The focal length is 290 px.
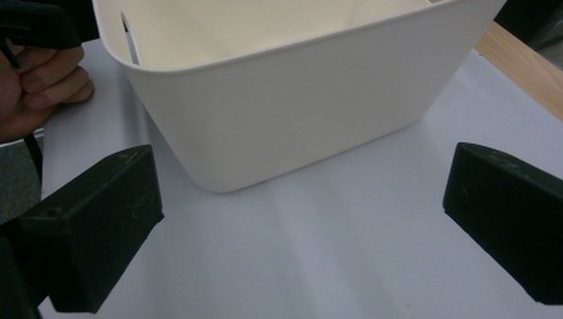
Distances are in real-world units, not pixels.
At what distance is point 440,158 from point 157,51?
28.8cm

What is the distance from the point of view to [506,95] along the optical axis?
1.032ft

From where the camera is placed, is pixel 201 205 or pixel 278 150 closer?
pixel 278 150

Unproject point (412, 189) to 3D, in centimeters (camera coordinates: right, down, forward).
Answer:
(11.7, 2.6, 25.4)

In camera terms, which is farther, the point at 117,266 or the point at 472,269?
the point at 472,269

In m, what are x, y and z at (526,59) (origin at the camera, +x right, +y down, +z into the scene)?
(0.312, -0.128, 0.362)

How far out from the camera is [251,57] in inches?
5.13

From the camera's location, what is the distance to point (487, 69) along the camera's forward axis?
337 mm

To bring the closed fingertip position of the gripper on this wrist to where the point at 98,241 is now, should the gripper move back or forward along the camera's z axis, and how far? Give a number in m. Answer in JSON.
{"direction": "back", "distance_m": 0.049}

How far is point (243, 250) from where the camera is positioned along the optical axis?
0.224 meters

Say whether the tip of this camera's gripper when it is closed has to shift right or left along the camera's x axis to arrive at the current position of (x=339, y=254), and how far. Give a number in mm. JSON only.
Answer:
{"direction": "right", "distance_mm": 37}

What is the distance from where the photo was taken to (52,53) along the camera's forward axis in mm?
246

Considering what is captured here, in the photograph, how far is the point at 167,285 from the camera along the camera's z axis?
211 mm

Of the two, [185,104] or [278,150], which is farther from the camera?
[278,150]

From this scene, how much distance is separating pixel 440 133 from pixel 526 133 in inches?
3.44

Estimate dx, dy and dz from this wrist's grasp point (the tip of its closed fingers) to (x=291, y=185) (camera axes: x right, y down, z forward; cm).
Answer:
(0.1, 1.4, 14.3)

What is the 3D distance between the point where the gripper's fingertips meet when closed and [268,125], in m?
0.079

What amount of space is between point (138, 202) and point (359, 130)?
0.657 ft

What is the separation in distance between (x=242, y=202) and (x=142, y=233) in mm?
167

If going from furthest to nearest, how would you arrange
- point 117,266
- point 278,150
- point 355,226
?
point 355,226
point 278,150
point 117,266

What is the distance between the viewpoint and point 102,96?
12.21 inches

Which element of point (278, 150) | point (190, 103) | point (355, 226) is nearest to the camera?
point (190, 103)

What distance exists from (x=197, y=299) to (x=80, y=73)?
0.785 ft

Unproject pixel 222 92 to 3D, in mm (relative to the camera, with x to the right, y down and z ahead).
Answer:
(-29, -34, 143)

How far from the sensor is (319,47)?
143mm

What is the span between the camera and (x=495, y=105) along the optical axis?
1.007 ft

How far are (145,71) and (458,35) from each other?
0.189 meters
